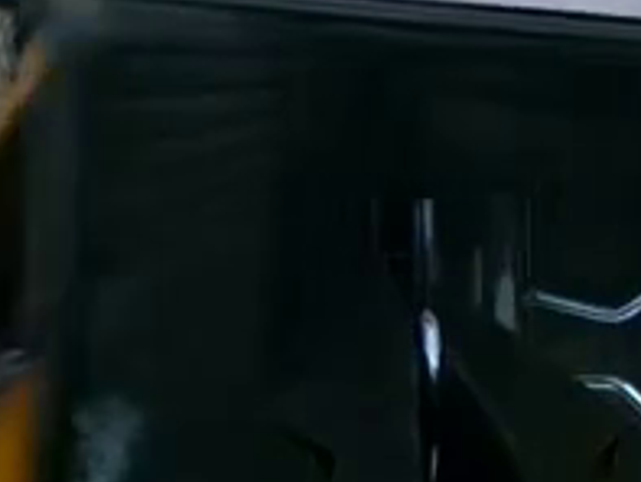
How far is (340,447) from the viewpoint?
2.84 inches

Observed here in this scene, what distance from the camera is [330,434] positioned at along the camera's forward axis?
75 millimetres

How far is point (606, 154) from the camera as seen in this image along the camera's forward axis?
5.73 inches

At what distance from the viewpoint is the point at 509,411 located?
79 mm

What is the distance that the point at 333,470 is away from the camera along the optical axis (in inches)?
2.72

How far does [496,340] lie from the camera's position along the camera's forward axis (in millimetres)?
96

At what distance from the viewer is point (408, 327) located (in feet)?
0.316

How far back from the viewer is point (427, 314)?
4.00 inches
